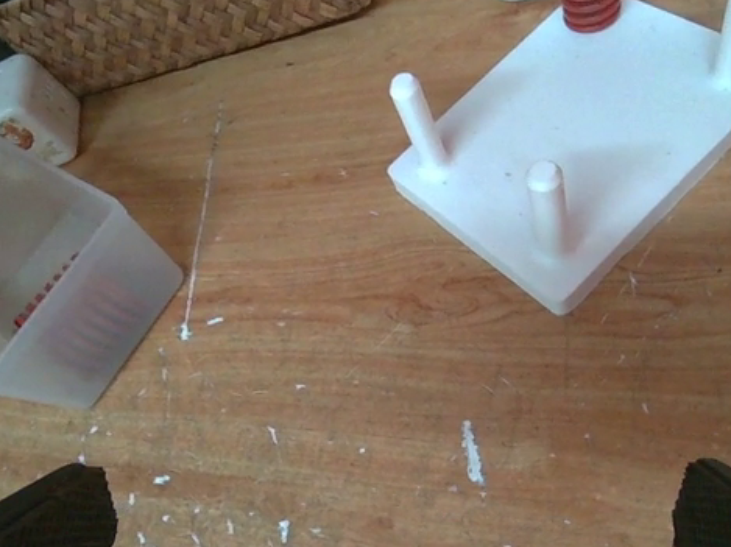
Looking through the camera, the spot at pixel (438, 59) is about 366 mm away.
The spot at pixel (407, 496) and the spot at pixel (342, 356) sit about 74 mm from each other.
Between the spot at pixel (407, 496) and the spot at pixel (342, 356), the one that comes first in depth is the spot at pixel (407, 496).
